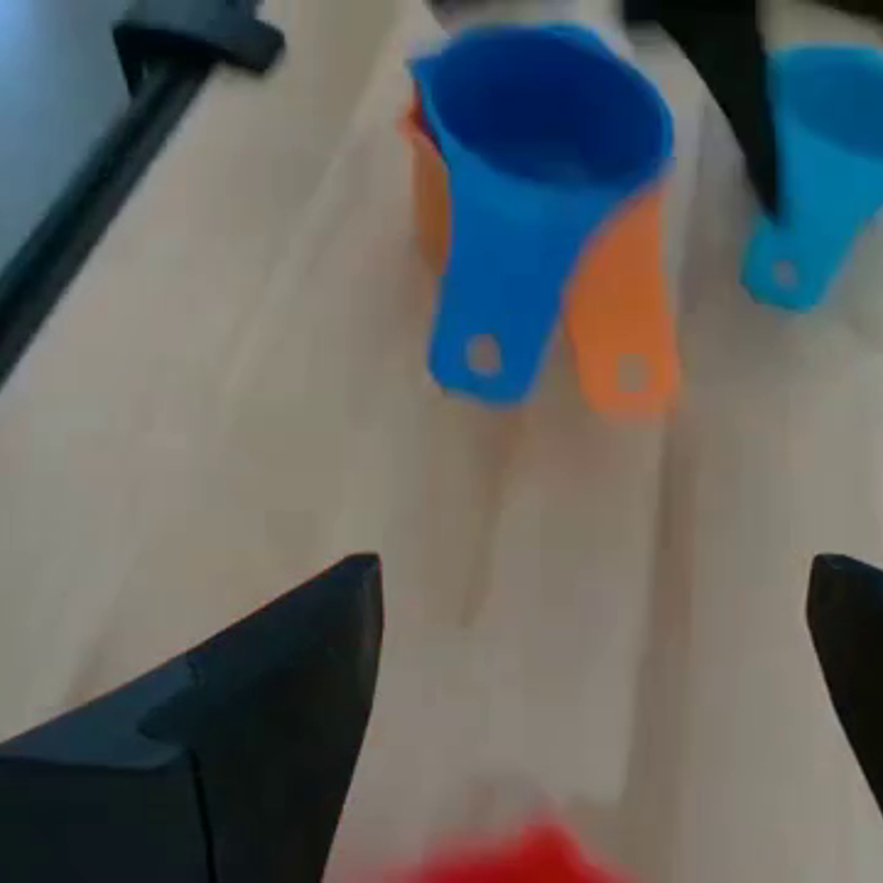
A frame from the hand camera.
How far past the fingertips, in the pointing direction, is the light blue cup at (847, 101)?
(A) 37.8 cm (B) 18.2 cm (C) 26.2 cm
C
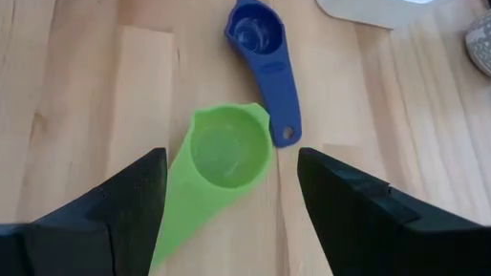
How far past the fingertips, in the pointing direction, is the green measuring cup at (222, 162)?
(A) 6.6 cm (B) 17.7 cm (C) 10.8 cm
C
